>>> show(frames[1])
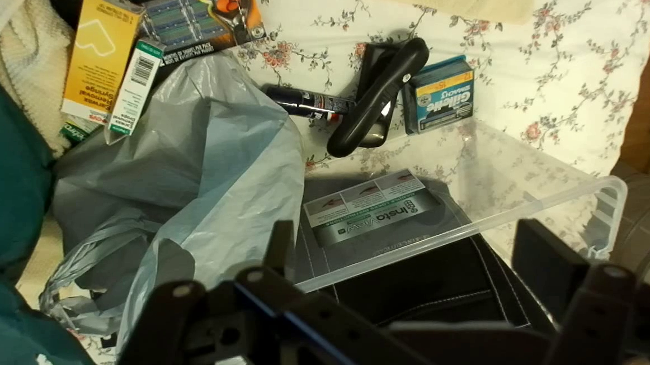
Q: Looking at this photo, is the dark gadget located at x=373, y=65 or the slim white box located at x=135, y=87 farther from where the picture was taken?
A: The dark gadget, it's more distant.
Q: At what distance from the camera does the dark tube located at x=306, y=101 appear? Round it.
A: Looks like 56 cm.
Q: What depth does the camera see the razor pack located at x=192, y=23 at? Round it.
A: Depth: 47 cm.
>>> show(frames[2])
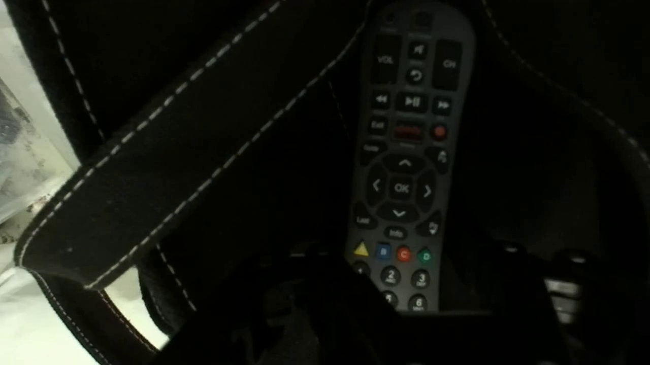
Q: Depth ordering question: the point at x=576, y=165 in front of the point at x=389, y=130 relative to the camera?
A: nope
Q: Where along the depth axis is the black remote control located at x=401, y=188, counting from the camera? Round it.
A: I'd estimate 15 cm.
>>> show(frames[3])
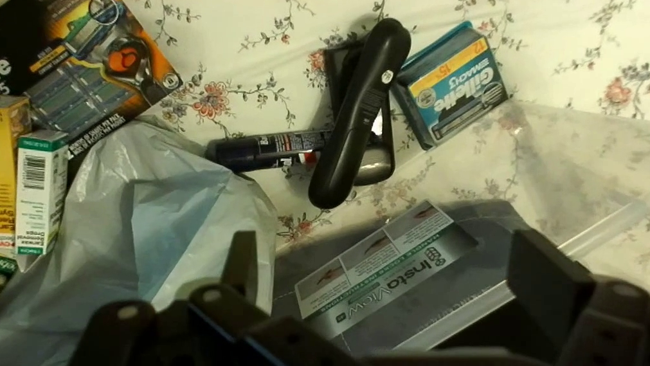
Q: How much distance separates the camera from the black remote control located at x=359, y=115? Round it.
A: 46 cm.
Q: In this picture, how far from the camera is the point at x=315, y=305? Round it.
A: 41 cm.
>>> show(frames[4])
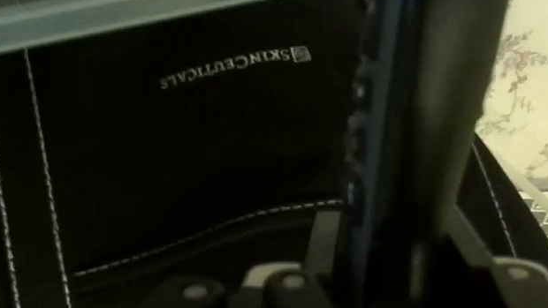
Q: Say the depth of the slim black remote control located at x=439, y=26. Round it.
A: Estimated at 12 cm.
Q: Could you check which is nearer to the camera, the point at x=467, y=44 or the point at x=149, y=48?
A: The point at x=467, y=44, it seems.
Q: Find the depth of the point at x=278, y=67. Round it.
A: It's about 36 cm away.
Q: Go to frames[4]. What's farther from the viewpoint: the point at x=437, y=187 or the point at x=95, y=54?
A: Probably the point at x=95, y=54.
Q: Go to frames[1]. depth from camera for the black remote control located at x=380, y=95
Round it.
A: About 55 cm.
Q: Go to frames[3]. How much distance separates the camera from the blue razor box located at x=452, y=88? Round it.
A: Somewhere near 48 cm.
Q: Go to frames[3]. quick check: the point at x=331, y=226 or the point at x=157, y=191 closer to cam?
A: It's the point at x=157, y=191.
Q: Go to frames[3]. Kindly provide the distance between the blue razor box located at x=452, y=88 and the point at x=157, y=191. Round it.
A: I'd say 30 cm.
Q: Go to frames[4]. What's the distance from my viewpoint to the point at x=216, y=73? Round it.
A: That's 36 cm.
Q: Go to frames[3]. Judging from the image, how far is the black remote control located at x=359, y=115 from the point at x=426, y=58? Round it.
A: I'd say 9 cm.
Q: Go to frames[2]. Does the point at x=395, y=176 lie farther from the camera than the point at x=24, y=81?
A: nope
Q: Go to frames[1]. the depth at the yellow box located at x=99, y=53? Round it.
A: 42 cm.
